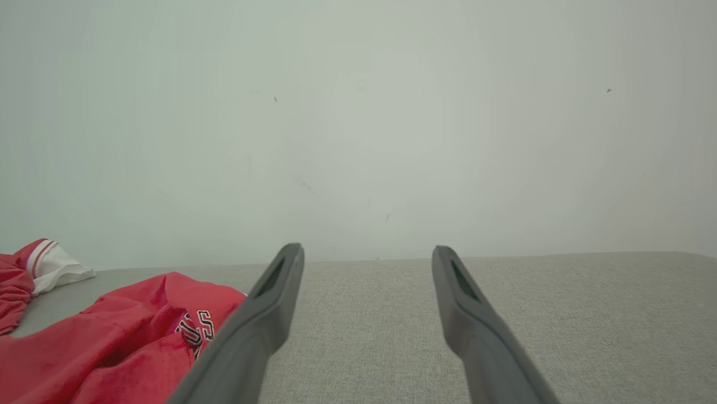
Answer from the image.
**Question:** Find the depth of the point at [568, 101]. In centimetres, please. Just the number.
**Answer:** 50.1

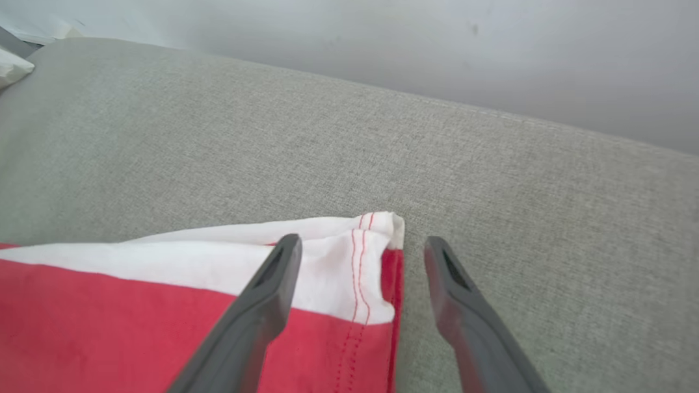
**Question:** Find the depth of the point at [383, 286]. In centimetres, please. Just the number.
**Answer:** 13.5

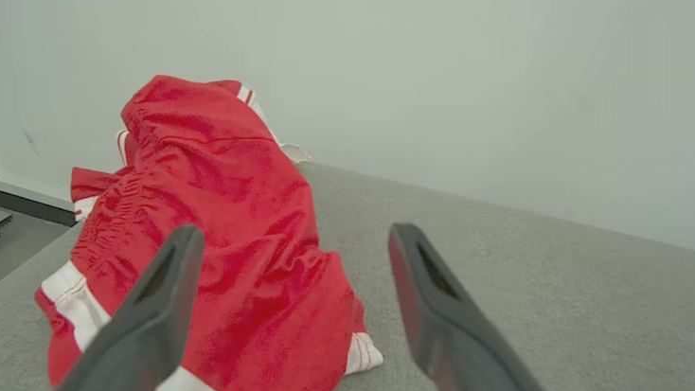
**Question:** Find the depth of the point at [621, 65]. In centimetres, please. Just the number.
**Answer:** 58.3

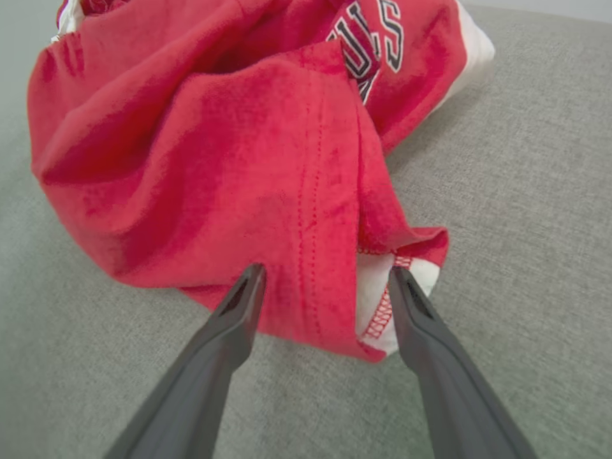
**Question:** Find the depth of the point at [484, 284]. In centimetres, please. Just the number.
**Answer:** 10.7

